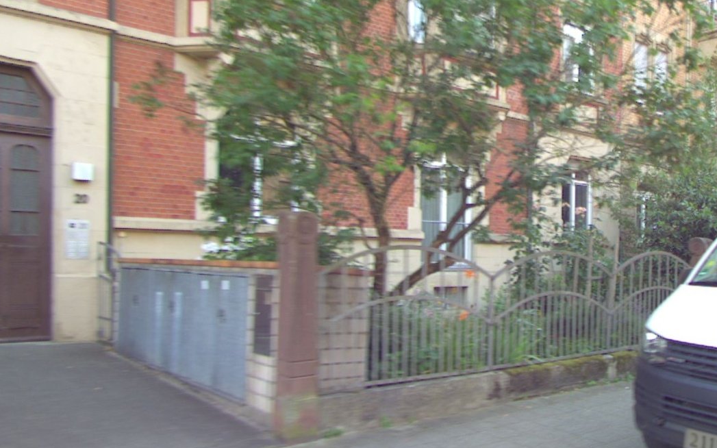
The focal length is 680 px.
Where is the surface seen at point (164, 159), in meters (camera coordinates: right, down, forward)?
(-2.96, -0.94, 11.14)

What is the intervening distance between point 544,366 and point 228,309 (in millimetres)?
3333

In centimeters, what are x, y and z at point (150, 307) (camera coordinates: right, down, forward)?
(-239, 95, 830)

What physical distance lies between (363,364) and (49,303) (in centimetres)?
570

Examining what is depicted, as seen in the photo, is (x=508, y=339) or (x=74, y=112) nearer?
(x=508, y=339)

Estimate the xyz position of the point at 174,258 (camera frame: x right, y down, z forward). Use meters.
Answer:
(-2.36, 0.45, 9.36)

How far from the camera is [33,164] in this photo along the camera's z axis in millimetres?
10271

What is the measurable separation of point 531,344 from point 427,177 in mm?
2118

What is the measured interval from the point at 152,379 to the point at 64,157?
411 cm

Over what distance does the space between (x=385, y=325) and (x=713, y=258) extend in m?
3.13

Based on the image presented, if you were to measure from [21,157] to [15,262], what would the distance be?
1.40 meters

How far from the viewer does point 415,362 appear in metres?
7.61

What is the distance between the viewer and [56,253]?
33.5 feet

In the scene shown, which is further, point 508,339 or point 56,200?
point 56,200

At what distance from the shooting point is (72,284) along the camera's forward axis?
10.2 metres

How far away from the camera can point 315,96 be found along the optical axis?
247 inches

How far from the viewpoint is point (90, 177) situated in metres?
10.3

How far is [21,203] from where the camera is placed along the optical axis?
10206mm

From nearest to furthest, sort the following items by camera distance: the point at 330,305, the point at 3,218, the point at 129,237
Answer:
the point at 330,305
the point at 3,218
the point at 129,237

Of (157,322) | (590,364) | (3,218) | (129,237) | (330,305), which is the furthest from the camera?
(129,237)

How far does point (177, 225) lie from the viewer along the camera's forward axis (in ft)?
36.5

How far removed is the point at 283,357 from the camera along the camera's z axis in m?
5.44

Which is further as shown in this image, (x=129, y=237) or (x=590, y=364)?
(x=129, y=237)
